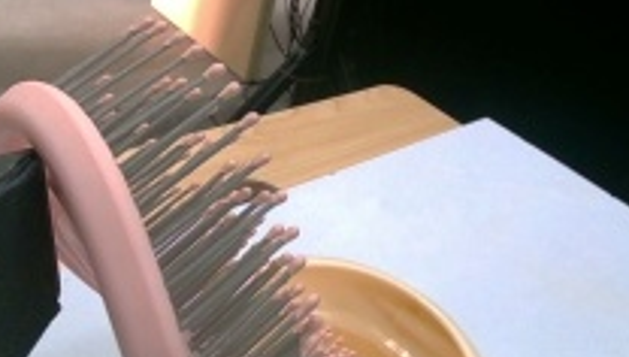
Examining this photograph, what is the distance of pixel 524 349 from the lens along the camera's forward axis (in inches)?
14.09

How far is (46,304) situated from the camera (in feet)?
0.297

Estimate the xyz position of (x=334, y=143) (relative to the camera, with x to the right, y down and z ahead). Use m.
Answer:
(0.015, -0.027, 0.507)

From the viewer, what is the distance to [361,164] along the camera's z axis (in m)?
0.470

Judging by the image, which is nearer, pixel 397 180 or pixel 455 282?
pixel 455 282

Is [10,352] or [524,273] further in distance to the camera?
[524,273]

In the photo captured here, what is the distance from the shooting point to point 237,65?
1913mm

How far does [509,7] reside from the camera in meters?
1.202

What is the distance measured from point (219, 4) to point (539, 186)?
61.39 inches

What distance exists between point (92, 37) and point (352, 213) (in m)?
1.746

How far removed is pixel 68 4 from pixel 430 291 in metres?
2.035

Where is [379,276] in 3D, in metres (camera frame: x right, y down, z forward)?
(0.022, 0.033, 0.225)

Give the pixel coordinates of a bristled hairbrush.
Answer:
(167, 310)

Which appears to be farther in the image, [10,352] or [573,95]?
[573,95]

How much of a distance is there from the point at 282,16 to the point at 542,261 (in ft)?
5.100

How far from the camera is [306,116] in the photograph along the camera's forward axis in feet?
1.759

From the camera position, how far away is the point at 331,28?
4.709 ft

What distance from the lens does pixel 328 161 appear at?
0.482 meters
